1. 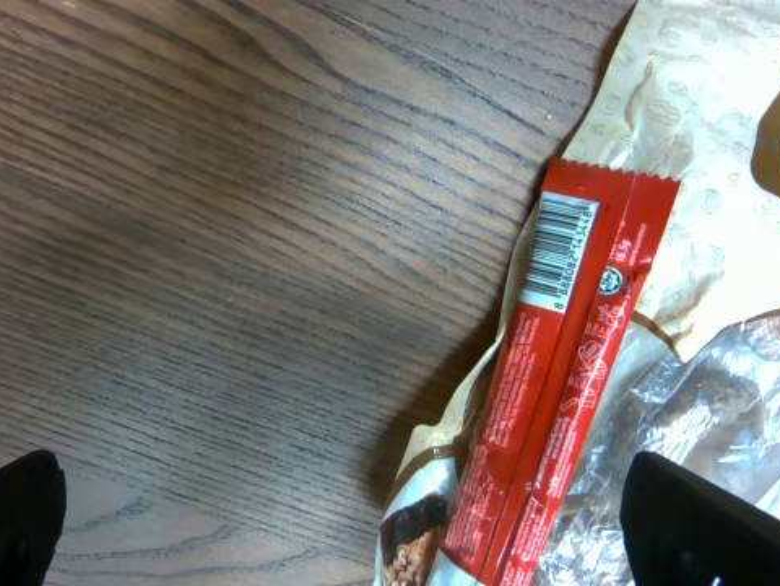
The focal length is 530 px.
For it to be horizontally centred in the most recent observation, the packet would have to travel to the left.
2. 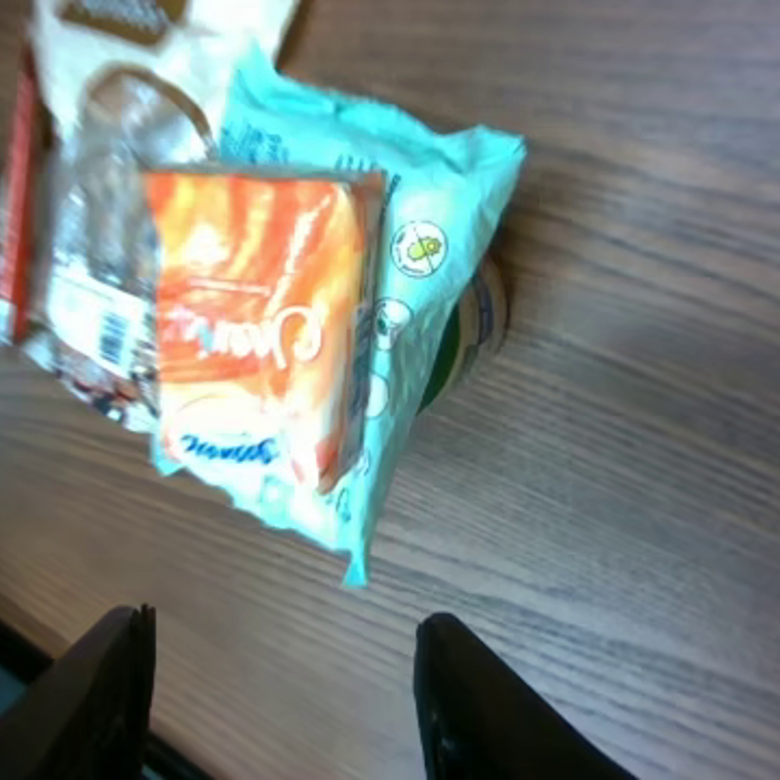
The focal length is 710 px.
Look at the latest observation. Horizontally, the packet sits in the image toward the left.
